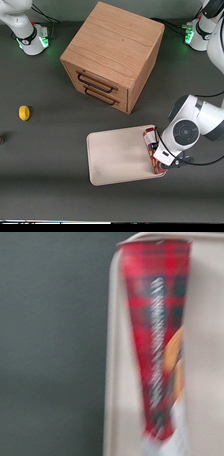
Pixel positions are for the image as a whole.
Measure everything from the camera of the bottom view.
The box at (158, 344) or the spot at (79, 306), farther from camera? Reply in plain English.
The spot at (79, 306), it's more distant.

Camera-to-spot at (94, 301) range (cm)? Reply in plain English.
Somewhere near 29.7 centimetres.

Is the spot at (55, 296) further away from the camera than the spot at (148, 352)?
Yep

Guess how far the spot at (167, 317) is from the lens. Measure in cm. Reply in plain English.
Around 20.1 centimetres.

